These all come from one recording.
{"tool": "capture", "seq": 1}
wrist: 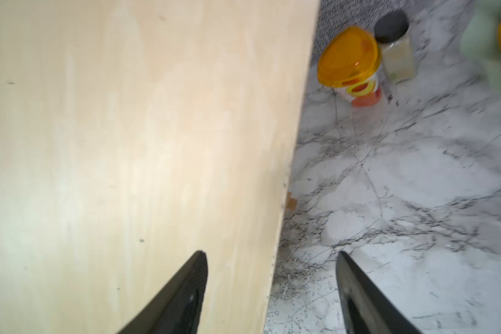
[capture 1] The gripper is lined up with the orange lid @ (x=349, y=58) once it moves 11.6 centimetres right and 7.0 centimetres up.
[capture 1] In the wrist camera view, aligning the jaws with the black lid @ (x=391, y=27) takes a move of 16.9 centimetres right and 10.8 centimetres up.
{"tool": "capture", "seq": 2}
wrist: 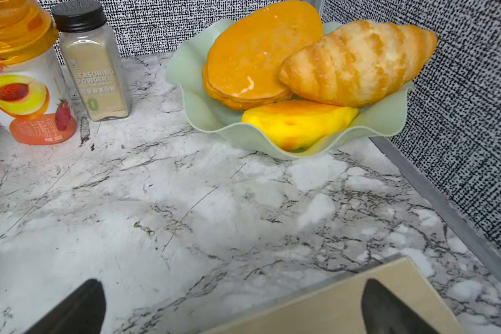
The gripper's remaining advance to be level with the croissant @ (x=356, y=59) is 16.9 centimetres.
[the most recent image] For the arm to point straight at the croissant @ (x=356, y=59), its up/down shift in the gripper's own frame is 4.9 centimetres up.
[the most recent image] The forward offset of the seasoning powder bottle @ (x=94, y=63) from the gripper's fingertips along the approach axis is 19.9 centimetres.
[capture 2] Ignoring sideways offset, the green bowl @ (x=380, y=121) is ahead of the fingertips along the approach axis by 14.3 centimetres.
